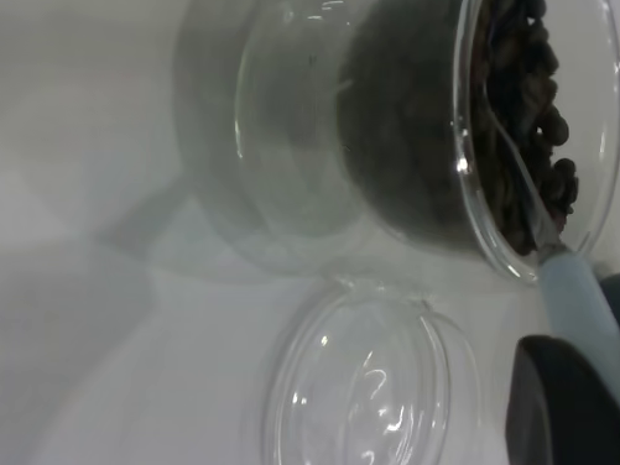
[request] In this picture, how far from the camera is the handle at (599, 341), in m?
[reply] 0.107 meters
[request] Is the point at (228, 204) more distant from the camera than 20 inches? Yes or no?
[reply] No
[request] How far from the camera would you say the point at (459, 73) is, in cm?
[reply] 15.3 centimeters
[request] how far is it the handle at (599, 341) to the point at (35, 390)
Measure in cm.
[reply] 12.4 centimeters
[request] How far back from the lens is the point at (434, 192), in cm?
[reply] 16.9 centimeters
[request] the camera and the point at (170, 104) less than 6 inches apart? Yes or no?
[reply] No
